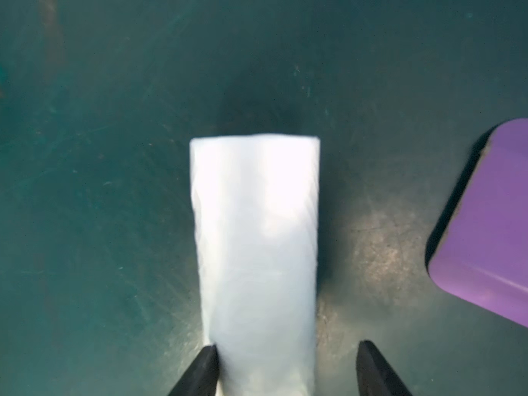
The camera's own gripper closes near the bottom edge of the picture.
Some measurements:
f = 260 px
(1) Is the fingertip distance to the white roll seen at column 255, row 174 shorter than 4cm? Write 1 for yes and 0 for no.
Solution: 0
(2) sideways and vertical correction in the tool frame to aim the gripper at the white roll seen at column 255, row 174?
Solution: left by 1.1cm, then up by 6.5cm
